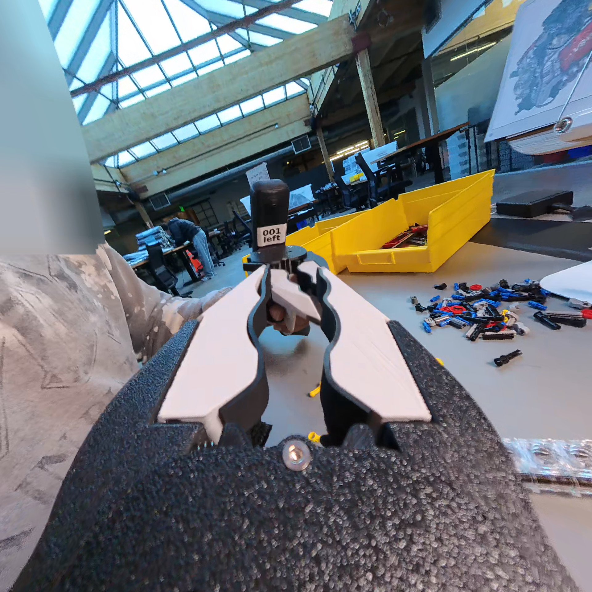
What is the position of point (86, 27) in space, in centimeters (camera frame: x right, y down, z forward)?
(-352.8, -451.5, 418.2)

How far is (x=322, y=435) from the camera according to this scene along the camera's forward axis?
0.210 metres

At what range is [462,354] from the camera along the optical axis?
240 millimetres

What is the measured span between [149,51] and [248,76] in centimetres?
202.9

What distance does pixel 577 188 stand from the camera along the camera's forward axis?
2.487m

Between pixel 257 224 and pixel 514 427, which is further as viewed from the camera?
pixel 257 224

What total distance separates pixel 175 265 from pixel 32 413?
5.256 metres

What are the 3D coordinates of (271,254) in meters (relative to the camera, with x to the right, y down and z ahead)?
(-0.031, -0.052, 0.313)

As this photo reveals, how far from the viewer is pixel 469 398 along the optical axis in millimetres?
68

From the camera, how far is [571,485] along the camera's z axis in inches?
5.07

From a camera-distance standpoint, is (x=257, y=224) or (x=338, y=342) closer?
(x=338, y=342)

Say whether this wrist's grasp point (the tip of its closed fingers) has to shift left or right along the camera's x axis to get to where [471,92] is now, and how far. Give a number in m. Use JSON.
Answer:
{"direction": "right", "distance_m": 3.053}

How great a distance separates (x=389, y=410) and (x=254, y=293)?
70 mm

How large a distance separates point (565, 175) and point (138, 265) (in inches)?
217.17

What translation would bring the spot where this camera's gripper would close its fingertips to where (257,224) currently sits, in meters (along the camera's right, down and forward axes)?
(-0.047, -0.073, 0.152)

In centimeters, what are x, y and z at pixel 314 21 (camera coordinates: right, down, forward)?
(37.1, -538.4, 486.5)

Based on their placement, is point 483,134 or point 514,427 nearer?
point 514,427

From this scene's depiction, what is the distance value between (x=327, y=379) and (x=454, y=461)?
1.32 inches

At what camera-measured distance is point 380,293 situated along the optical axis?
417 millimetres

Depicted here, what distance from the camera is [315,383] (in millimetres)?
278

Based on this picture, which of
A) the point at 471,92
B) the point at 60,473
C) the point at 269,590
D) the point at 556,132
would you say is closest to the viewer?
the point at 269,590

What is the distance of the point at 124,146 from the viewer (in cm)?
451.2

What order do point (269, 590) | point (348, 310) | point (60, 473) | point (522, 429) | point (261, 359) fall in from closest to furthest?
point (269, 590), point (261, 359), point (348, 310), point (522, 429), point (60, 473)

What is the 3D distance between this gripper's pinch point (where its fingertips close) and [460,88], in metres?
6.427

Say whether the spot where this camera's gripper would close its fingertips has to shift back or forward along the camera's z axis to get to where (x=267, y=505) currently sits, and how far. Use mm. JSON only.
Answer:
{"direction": "back", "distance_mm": 108}

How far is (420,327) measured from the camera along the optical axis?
29.9 centimetres

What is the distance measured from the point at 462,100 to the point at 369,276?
6.050 metres
